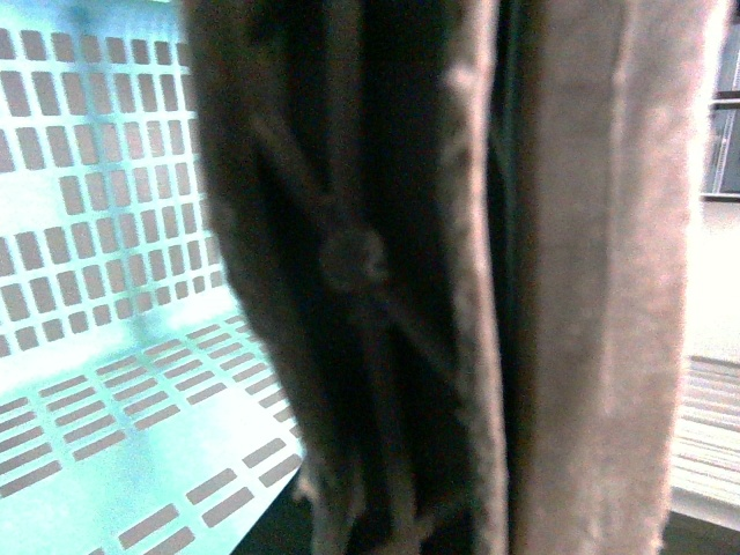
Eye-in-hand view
- camera-to-spot at 123,420 distance: 24.2 cm.
- camera-to-spot at 63,318 distance: 26.3 cm.
- camera-to-spot at 83,174 distance: 24.7 cm.
- camera-to-spot at 75,61 distance: 23.1 cm.
- the spot at 75,61 ↔ the spot at 63,318 distance: 13.9 cm.
